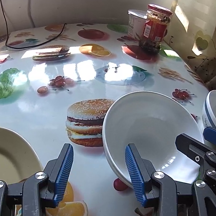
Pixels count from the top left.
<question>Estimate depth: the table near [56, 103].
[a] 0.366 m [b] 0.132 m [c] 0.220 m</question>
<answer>[c] 0.220 m</answer>
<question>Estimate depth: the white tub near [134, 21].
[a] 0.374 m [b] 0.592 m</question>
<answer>[a] 0.374 m</answer>
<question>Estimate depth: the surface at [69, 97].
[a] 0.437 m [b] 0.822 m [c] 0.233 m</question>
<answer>[c] 0.233 m</answer>
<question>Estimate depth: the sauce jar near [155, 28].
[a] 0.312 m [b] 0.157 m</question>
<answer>[a] 0.312 m</answer>
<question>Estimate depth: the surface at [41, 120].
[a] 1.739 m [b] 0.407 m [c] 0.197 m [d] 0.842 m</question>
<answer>[c] 0.197 m</answer>
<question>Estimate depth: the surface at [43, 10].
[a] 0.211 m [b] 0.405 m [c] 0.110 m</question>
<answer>[b] 0.405 m</answer>
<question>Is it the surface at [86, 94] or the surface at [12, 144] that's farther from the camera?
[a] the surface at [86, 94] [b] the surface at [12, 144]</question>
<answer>[a] the surface at [86, 94]</answer>
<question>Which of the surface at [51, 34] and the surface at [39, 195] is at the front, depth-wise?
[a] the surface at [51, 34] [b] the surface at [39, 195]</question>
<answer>[b] the surface at [39, 195]</answer>
